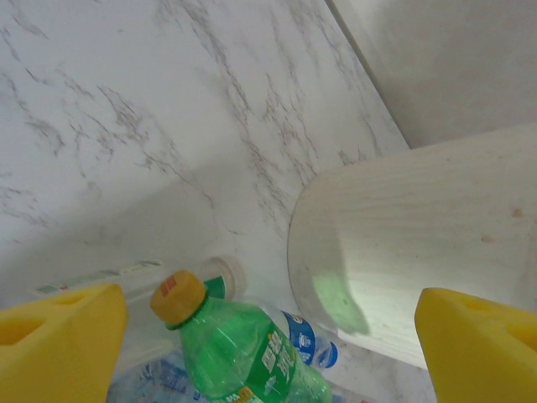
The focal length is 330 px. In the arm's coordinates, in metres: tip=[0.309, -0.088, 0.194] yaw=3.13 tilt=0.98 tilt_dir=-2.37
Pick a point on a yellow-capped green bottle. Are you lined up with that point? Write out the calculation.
Yellow-capped green bottle: pixel (243, 357)
Spot straight below the gripper: (75, 262)
Gap right in the image ≈ 0.063 m
Gap up in the image ≈ -0.051 m
Image right, in the arm's axes = (cos(yaw), sin(yaw)) = (cos(3.13), sin(3.13)) = (-1.000, 0.012)
Image up, in the arm's axes = (-sin(yaw), cos(yaw)) = (-0.012, -1.000)
Move = gap right × image right + gap up × image up = 0.063 × (-1.000, 0.012) + (-0.051) × (-0.012, -1.000) = (-0.062, 0.052) m
New position = tip + move = (0.309, -0.088) + (-0.062, 0.052) = (0.247, -0.036) m
Distance to move = √((-0.062)² + 0.052²) = 0.081 m
Lined up (within 0.02 m)? 0.081 ≥ 0.02, so no
